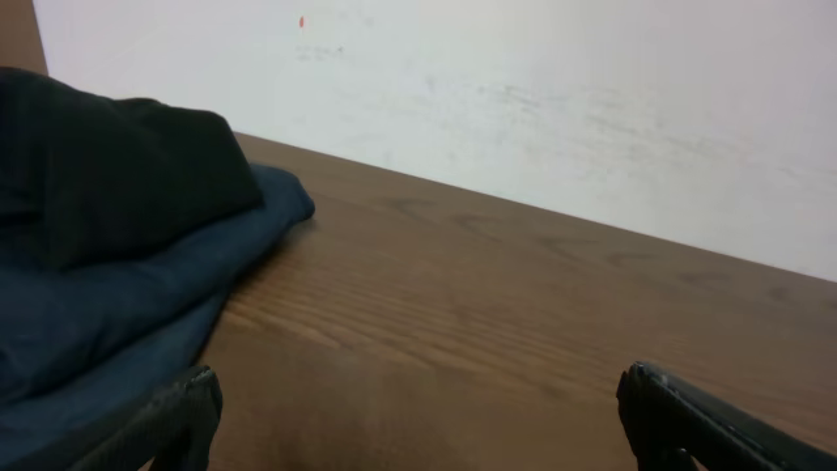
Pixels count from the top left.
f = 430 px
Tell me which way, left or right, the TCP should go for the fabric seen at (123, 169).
Left

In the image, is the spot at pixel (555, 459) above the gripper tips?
No

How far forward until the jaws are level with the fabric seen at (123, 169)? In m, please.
0.18 metres

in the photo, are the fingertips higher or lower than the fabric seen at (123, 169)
Lower

